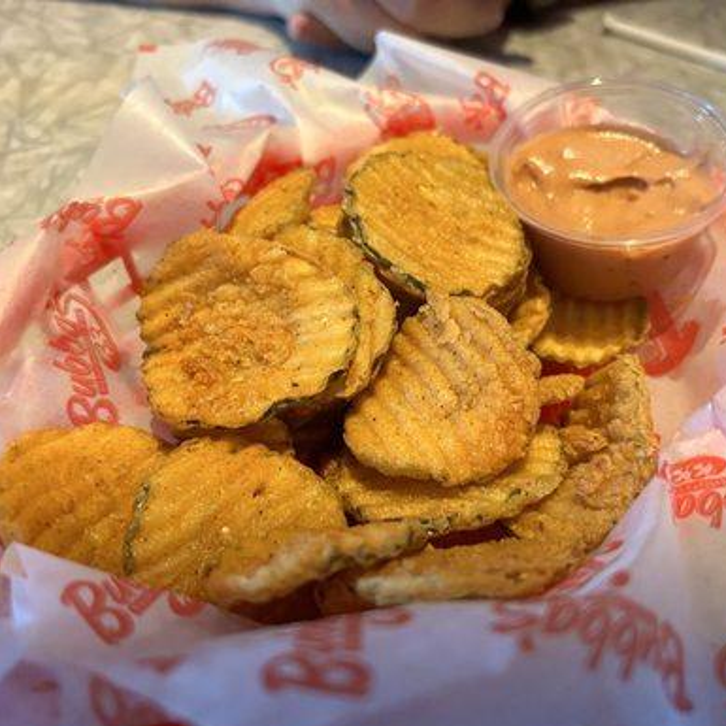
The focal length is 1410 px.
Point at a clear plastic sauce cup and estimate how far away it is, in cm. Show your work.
Location: (628, 251)
Opposite edges: (610, 82), (645, 295)
Size in pixels = sqrt((645 - 610)**2 + (295 - 82)**2) = 216 px
Actual size ~ 5.4 cm
Depth = focal length * actual size / size in pixels = 1410 * 5.4 / 216 = 35.3 cm
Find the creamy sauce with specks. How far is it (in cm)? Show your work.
Location: (606, 181)
Opposite edges: (508, 174), (715, 193)
Size in pixels = sqrt((715 - 508)**2 + (193 - 174)**2) = 208 px
Actual size ~ 5.2 cm
Depth = focal length * actual size / size in pixels = 1410 * 5.2 / 208 = 35.2 cm
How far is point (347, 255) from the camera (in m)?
0.324
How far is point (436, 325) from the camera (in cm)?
31.2
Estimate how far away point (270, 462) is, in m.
0.298
